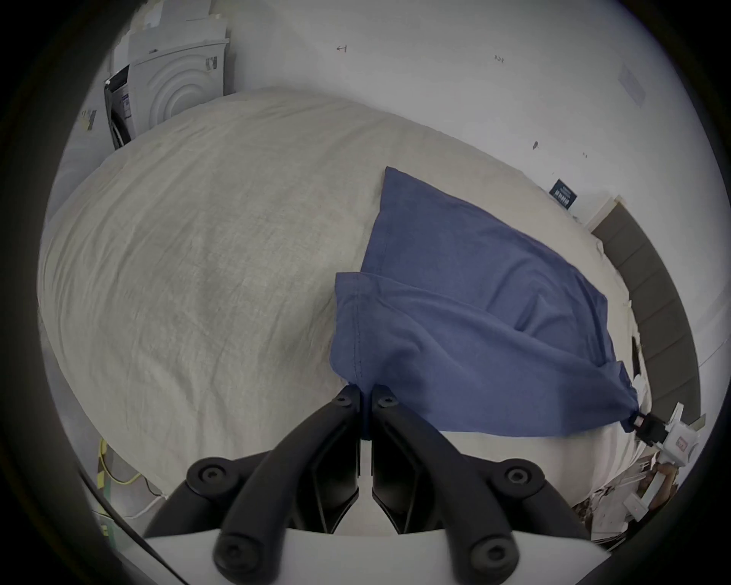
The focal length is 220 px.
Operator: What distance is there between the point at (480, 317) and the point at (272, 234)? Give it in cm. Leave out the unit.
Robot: 23.6
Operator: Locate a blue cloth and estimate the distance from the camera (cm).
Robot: (455, 324), 19.8 centimetres
